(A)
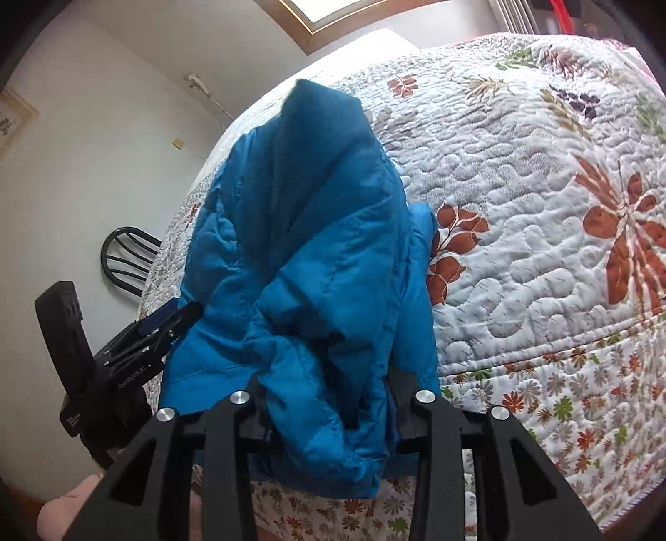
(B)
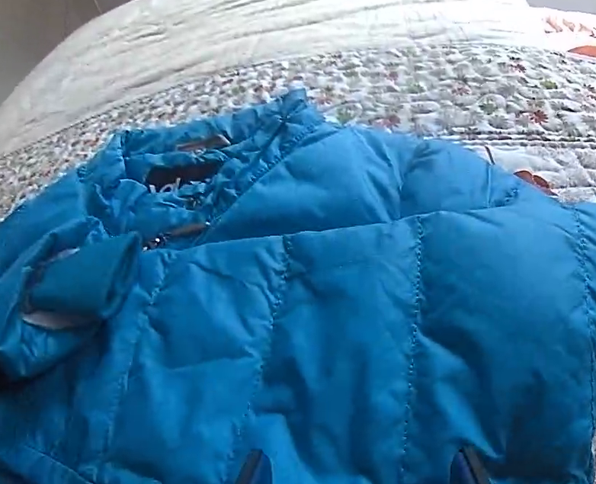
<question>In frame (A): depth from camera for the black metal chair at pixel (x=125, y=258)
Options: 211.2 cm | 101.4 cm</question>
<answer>101.4 cm</answer>
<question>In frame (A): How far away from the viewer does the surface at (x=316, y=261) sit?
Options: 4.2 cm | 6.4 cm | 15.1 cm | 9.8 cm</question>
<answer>9.8 cm</answer>
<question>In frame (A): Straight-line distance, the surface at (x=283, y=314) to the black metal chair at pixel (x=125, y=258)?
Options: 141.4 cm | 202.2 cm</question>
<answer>141.4 cm</answer>
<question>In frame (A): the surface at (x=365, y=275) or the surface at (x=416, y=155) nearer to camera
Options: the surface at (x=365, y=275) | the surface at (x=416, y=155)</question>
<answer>the surface at (x=365, y=275)</answer>
